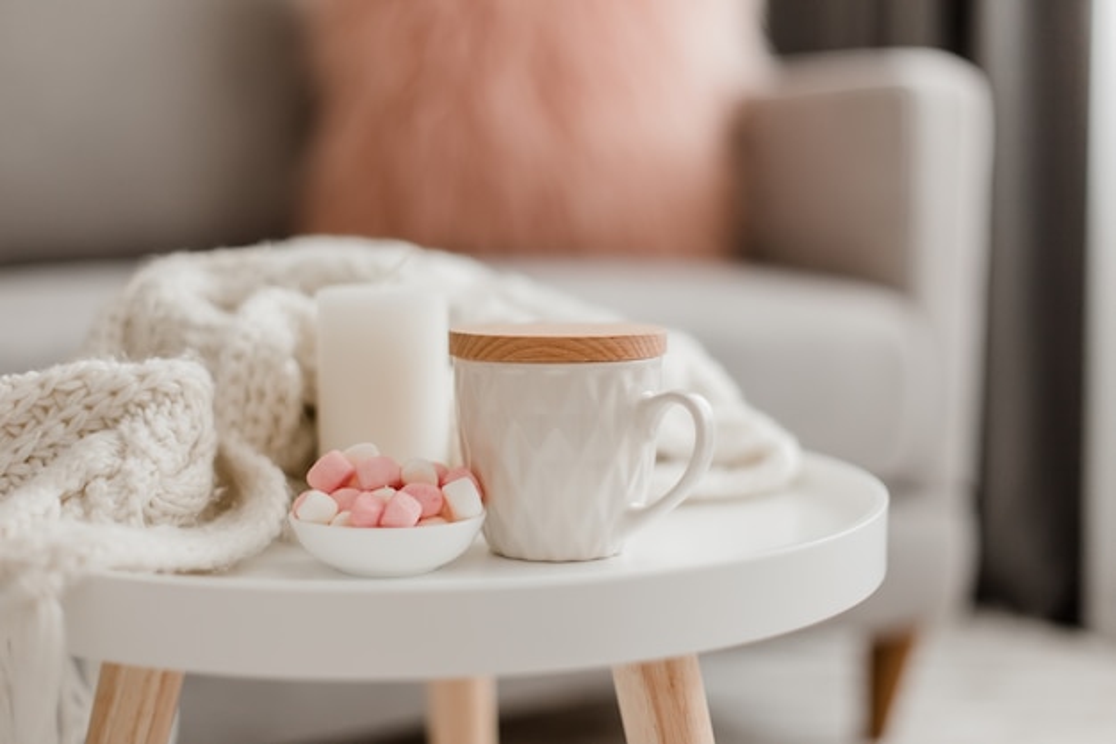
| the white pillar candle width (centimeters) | 6.6 |
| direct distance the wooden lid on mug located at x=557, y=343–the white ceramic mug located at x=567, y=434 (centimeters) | 4.1 |
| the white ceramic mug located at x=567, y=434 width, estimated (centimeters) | 11.2 |
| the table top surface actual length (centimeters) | 34.1 |
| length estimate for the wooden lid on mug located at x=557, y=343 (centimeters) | 9.7 |
